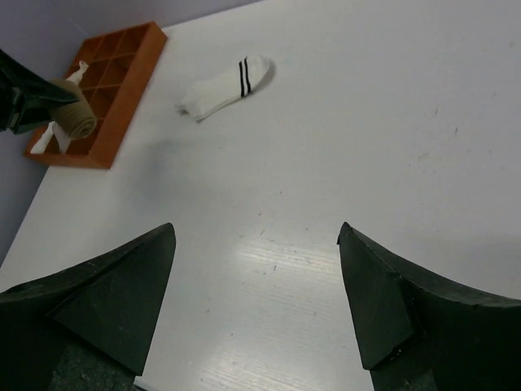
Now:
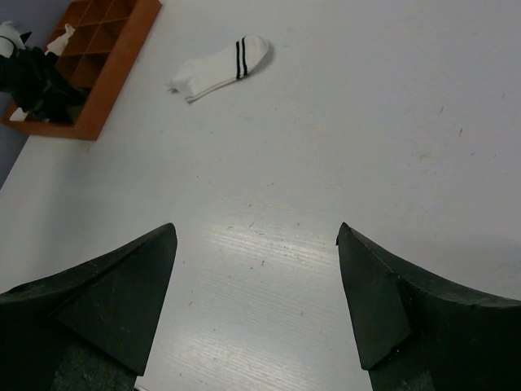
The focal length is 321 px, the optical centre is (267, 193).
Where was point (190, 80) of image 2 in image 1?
[197, 100]
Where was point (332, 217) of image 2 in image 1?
[338, 220]
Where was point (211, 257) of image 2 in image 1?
[225, 266]
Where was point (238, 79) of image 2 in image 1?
[243, 97]
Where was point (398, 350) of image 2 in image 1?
on the gripper
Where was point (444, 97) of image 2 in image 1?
[438, 99]
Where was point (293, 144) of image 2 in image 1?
[297, 153]
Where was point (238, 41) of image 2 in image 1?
[240, 62]
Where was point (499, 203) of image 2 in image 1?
[498, 195]
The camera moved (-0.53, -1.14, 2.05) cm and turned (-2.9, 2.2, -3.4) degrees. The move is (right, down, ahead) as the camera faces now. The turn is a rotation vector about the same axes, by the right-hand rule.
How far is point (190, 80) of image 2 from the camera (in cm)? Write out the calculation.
In image 1: (197, 100)
Lens distortion: small
Corrected for the turn = (197, 100) rotated by (2.9, -2.2, 3.4) degrees = (189, 77)
Parallax in y = 77 - 80 = -3 px, too small to triangulate
Estimated depth ≈ 55.1 cm
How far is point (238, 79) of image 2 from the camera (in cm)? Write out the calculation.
In image 1: (243, 97)
Lens distortion: small
Corrected for the turn = (243, 97) rotated by (2.9, -2.2, 3.4) degrees = (236, 77)
Parallax in x = 236 - 238 = -2 px, too small to triangulate
Estimated depth ≈ 51.2 cm
